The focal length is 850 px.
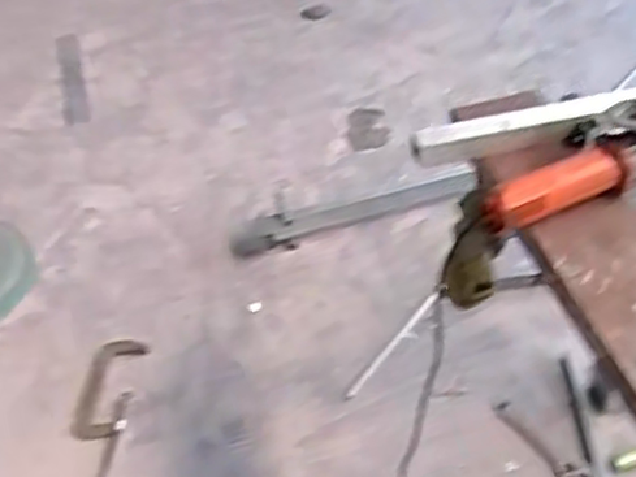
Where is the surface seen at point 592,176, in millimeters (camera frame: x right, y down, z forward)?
(353, -80, 1076)

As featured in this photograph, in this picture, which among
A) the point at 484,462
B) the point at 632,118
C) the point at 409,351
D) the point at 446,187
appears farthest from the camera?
the point at 446,187

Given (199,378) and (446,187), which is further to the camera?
(446,187)

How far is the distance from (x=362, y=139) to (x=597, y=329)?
4.442ft

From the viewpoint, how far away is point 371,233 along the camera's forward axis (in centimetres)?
202.2

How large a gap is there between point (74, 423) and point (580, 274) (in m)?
1.09

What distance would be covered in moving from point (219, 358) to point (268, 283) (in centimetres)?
22.6

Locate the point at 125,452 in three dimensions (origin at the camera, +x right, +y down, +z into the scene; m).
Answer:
(-0.361, 0.404, 1.670)

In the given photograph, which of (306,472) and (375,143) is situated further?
(375,143)

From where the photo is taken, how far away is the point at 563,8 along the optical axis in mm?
2645

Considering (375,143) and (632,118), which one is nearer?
(632,118)

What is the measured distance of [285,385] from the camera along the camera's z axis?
1.76 meters

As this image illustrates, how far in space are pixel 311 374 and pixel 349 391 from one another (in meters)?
0.10

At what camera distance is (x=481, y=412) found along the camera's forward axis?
165.0cm

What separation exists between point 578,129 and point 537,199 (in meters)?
0.17

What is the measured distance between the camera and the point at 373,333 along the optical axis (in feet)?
6.00

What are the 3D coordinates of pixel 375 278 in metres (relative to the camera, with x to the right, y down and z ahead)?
(0.131, 0.091, 1.941)

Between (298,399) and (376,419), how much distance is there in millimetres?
165

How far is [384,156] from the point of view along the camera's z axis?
7.272 feet

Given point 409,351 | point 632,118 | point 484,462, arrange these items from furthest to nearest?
point 409,351, point 484,462, point 632,118

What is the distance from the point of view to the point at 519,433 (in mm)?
1616

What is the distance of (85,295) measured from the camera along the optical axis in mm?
1917

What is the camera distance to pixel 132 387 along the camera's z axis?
1.77 meters
